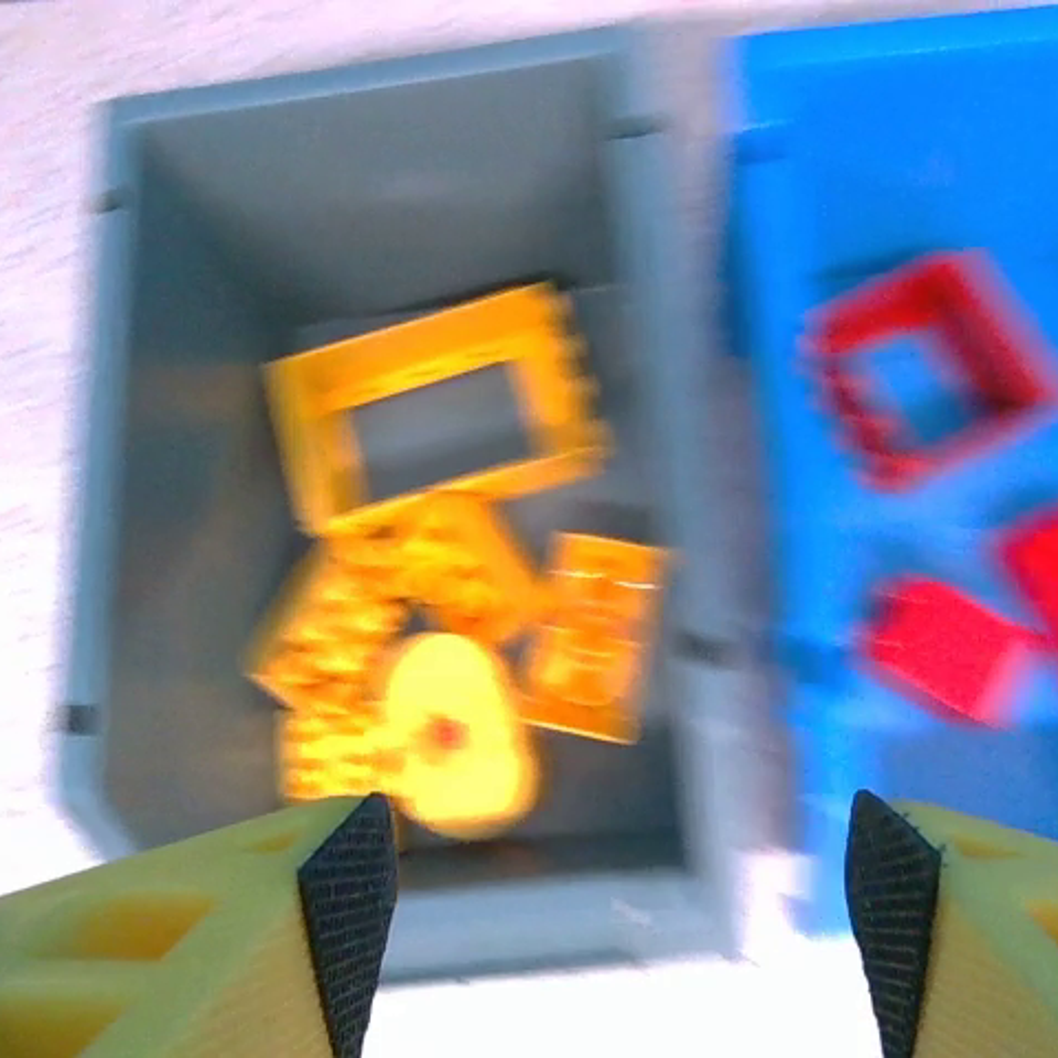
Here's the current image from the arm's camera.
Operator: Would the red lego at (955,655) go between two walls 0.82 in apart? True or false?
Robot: false
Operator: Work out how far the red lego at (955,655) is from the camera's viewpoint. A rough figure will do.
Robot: About 10 in from the camera.
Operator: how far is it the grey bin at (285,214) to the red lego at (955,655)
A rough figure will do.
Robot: About 10 in, straight-line.
